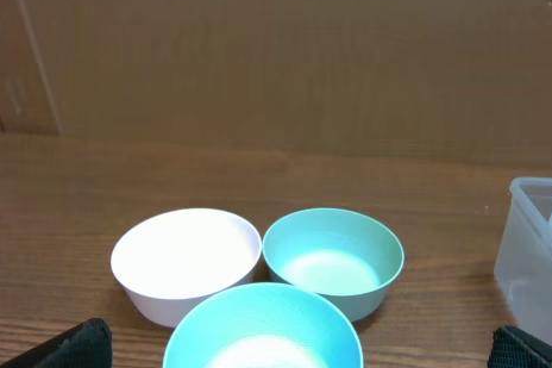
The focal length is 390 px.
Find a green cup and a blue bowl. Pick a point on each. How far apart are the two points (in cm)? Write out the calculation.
Green cup: at (333, 253), depth ≈ 38.6 cm
Blue bowl: at (264, 357), depth ≈ 27.8 cm
Gap in the image plane ≈ 8.4 cm
Depth gap = 38.6 - 27.8 = 10.8 cm
Distance = sqrt(gap in the image plane^2 + depth gap^2) = sqrt(8.4^2 + 10.8^2) = 13.7 cm
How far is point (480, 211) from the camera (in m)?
0.485
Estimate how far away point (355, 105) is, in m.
0.579
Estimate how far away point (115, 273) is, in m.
0.283
